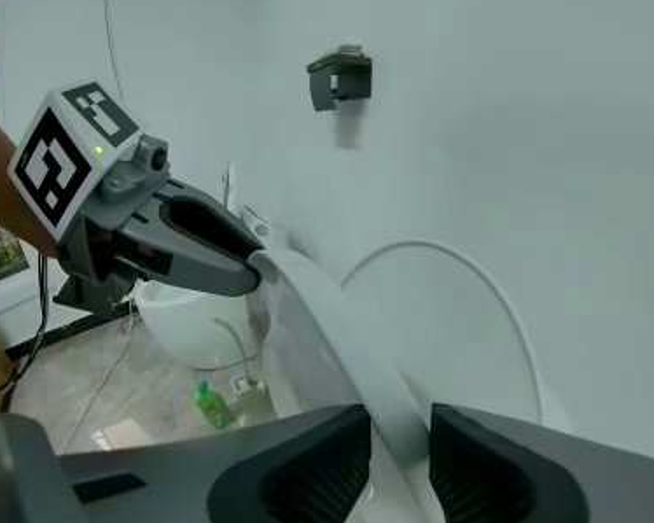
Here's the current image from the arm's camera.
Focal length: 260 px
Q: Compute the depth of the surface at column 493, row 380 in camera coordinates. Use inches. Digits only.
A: 6.6
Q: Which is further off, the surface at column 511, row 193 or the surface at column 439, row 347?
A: surface at column 511, row 193
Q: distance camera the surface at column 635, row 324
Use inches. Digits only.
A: 8.4
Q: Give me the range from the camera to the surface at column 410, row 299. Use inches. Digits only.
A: 9.6
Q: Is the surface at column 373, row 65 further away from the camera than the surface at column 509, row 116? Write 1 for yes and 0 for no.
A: 1
